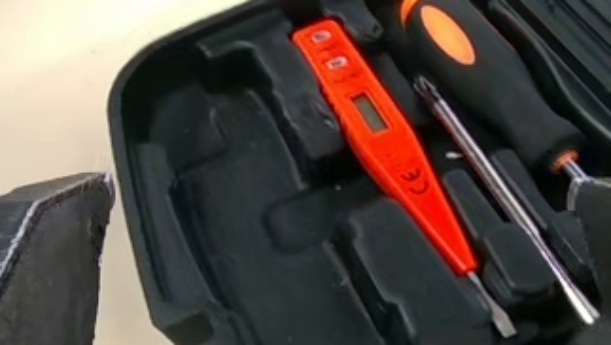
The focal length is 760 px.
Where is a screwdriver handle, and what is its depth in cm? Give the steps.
Pixel: (460, 46)
Endpoints: (461, 103), (516, 54)
Apparent size = √((516 - 461)² + (103 - 54)²) = 74 px
Physical size ≈ 2.3 cm
Distance = focal length × physical size / apparent size = 760 × 2.3 / 74 = 23.6 cm
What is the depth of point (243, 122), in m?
0.249
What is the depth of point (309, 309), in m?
0.209
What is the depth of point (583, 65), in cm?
22.5
